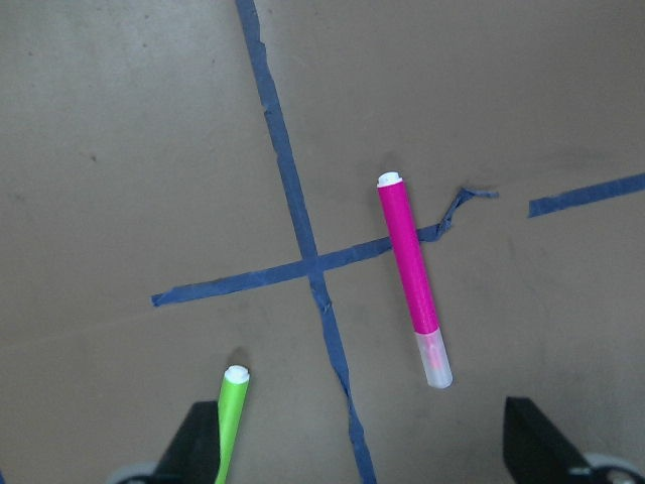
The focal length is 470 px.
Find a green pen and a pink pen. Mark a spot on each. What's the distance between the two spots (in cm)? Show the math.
Green pen: pixel (236, 377), depth ≈ 28.5 cm
Pink pen: pixel (401, 227), depth ≈ 27.4 cm
Offset across the image ≈ 13.5 cm
Depth offset = 28.5 - 27.4 = 1.1 cm
Straight-line distance = √(offset across the image² + depth offset²) = √(13.5² + 1.1²) = 13.5 cm
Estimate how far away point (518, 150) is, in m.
0.277
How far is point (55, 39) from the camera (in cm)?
26.5
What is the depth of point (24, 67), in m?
0.267
